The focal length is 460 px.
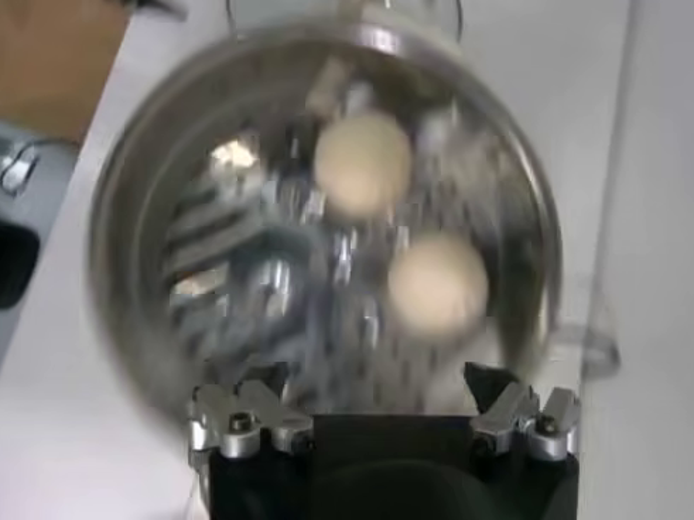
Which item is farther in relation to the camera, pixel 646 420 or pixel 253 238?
pixel 646 420

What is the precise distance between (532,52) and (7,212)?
3.245 ft

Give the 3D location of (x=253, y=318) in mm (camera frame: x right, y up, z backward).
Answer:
(-68, -43, -339)

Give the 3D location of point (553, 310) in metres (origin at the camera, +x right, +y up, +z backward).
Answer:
(0.134, -0.033, -0.298)

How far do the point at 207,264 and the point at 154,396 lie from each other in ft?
0.345

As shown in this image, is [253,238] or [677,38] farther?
[677,38]

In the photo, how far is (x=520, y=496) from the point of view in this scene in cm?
12.7

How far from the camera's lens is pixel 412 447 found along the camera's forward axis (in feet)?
0.483

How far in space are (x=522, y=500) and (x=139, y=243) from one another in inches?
11.40

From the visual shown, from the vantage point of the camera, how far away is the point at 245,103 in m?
0.355

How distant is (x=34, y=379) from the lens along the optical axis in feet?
1.454

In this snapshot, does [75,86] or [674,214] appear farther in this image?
[75,86]

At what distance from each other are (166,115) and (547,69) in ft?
1.624

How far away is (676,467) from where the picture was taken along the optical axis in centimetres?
51.1

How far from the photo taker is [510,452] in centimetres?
14.8

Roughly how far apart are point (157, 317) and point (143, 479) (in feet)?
0.713

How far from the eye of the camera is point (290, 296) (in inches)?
13.64

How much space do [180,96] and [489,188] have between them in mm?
241

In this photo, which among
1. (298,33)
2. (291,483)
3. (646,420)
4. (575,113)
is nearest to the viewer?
(291,483)

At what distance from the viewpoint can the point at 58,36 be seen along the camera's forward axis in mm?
1217

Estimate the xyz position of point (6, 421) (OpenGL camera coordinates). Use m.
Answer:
(-0.318, -0.151, -0.434)

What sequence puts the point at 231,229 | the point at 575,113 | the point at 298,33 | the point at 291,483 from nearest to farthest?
the point at 291,483 < the point at 298,33 < the point at 231,229 < the point at 575,113

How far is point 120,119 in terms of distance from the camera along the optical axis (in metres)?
0.496
